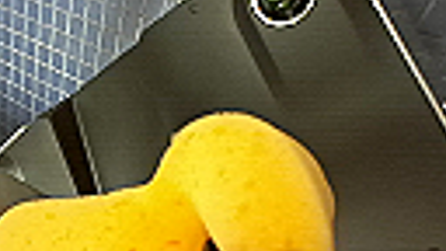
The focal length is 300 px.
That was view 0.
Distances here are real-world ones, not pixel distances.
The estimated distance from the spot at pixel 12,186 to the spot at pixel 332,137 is 25.6 cm.
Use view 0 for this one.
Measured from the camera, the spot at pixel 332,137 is 26.2 cm away.
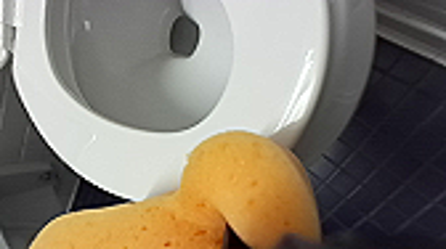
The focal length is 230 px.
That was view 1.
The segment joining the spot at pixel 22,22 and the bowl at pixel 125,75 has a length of 16.3 cm.
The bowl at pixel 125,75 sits 44.2 cm from the camera.
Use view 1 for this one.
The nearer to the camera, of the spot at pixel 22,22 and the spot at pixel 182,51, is the spot at pixel 22,22.
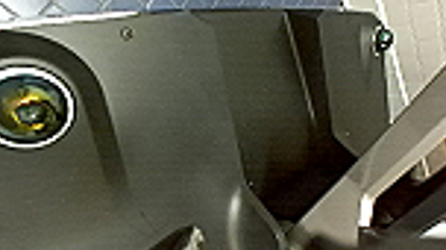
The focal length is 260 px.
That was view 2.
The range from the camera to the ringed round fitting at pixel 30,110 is 16.6 cm.
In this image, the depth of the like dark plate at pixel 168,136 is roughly 24.2 cm.
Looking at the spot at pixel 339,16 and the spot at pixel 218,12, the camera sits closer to the spot at pixel 218,12.
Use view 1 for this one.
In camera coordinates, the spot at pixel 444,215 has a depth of 43.4 cm.
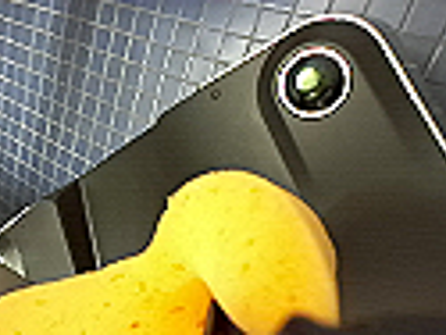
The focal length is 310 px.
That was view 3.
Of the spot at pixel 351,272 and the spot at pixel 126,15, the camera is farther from the spot at pixel 126,15.
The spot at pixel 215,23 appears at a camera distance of 57.2 cm.
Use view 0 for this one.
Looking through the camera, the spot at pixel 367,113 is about 24.9 cm away.
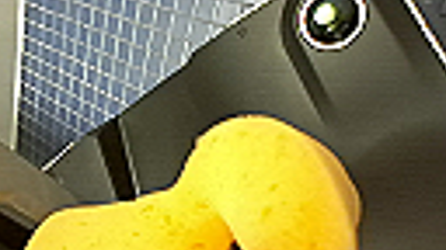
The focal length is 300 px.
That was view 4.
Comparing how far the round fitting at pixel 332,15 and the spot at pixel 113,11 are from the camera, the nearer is the round fitting at pixel 332,15.
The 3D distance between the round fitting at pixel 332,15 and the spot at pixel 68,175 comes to 46.8 cm.
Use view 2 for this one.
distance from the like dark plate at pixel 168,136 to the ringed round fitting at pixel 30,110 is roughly 10.5 cm
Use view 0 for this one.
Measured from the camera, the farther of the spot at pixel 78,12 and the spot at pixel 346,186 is the spot at pixel 78,12.
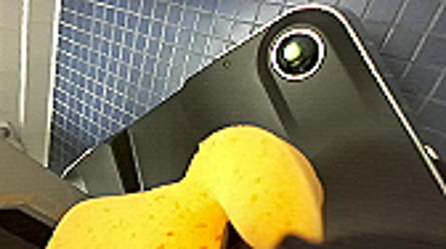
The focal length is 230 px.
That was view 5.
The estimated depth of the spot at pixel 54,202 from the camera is 20.2 cm.
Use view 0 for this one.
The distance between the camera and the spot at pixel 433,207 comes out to 23.8 cm.
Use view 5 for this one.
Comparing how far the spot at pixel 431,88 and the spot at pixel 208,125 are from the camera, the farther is the spot at pixel 431,88.
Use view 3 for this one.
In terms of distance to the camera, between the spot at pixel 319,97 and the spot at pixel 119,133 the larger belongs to the spot at pixel 119,133.
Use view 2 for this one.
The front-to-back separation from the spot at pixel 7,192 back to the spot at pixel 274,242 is 10.3 cm.
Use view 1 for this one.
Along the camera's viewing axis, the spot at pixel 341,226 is 53.1 cm out.
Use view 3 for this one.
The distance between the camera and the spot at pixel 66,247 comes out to 40.7 cm.
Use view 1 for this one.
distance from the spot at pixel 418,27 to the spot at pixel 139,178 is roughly 45.4 cm
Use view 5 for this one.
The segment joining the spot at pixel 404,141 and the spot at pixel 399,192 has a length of 4.6 cm.
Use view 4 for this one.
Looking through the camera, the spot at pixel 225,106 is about 33.3 cm away.
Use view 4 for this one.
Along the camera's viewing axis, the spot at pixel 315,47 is 26.8 cm out.
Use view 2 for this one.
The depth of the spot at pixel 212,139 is 27.3 cm.
